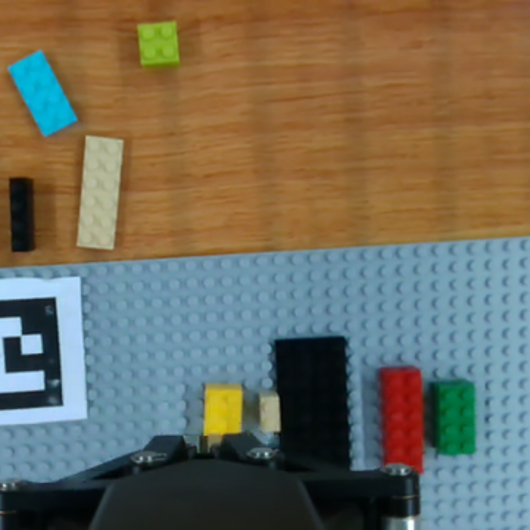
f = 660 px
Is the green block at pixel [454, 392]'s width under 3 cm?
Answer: Yes.
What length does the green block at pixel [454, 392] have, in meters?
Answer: around 0.033 m
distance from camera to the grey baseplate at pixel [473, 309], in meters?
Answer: Around 0.305 m.
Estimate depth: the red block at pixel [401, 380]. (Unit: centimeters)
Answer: The depth is 29.7 cm.
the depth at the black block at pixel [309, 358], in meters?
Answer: Somewhere near 0.299 m.
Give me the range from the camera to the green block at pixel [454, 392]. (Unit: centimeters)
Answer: 29.8 cm from the camera.
